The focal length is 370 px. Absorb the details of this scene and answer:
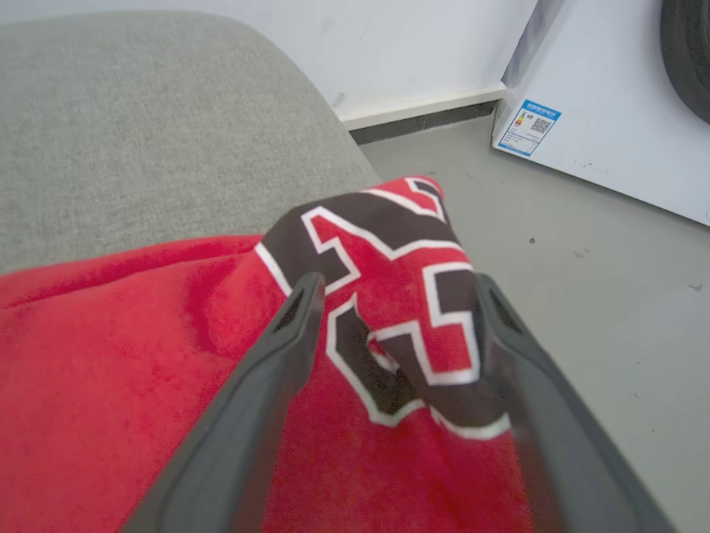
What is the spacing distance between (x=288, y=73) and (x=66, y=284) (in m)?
0.187

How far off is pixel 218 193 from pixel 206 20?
0.174 meters

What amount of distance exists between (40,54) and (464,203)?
2.019 feet

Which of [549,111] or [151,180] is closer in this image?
[151,180]

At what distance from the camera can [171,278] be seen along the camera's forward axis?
135 mm

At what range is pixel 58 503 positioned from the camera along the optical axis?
98mm

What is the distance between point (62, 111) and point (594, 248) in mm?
782

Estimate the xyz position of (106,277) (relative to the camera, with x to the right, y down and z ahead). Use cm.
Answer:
(-8.8, 0.4, 13.4)

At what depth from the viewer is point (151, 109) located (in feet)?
0.621

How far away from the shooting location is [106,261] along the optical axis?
138 mm

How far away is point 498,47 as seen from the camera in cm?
64.0

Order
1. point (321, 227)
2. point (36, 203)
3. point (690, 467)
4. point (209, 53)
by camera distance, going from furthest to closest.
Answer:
point (690, 467) > point (209, 53) > point (36, 203) > point (321, 227)

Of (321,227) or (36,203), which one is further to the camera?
(36,203)

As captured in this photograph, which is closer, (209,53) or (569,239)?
(209,53)

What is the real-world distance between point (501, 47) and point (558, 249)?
39.6 centimetres

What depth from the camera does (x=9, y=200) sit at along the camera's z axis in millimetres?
147

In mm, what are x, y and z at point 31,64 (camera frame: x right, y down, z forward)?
(-170, -106, 195)

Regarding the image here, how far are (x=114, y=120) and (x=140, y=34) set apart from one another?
90 mm

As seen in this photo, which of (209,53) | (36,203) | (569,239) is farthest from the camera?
(569,239)

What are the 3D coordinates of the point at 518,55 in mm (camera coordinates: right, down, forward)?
(319, -416, 669)

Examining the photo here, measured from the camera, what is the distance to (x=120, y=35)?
22.5cm

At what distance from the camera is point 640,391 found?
518 millimetres

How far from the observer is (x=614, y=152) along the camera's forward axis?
2.160ft
